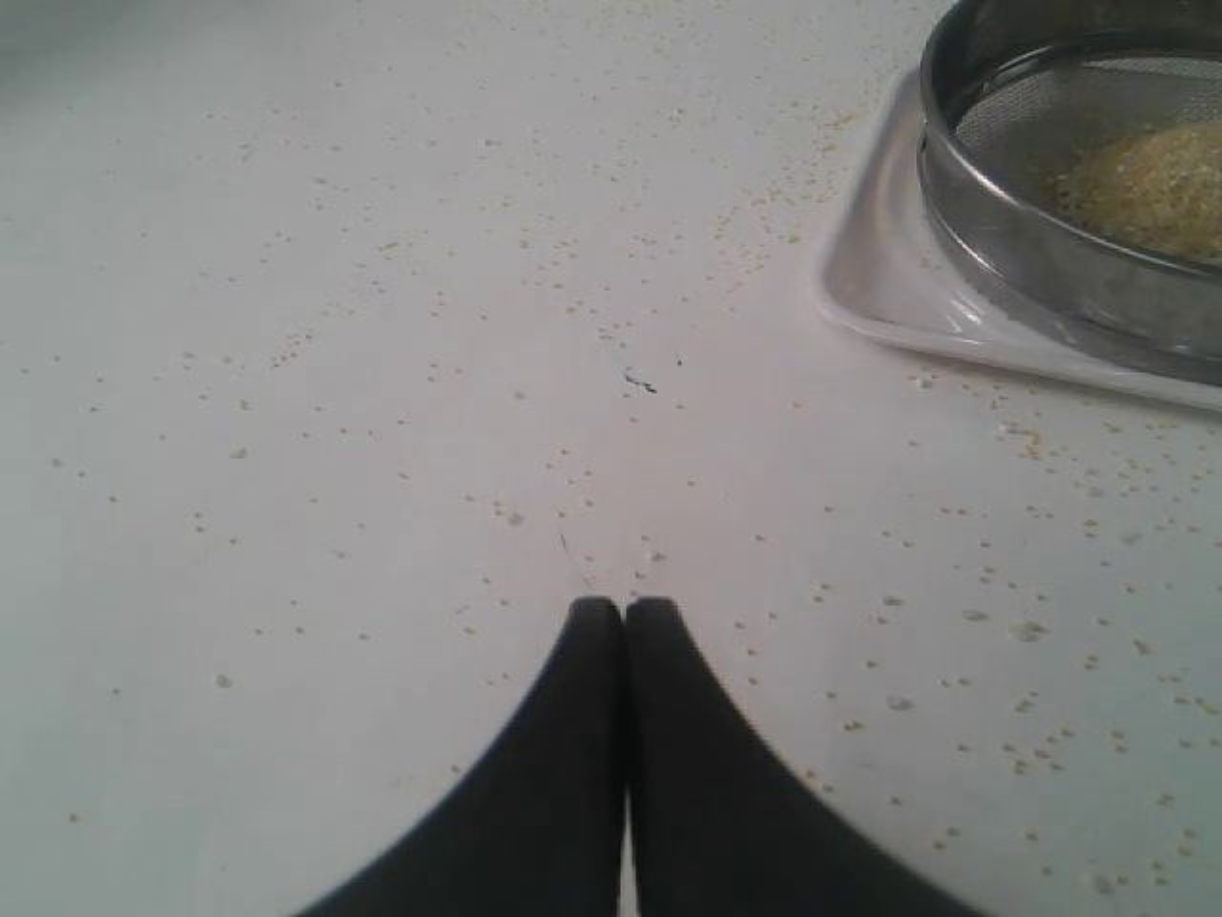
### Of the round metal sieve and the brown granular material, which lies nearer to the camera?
That's the brown granular material.

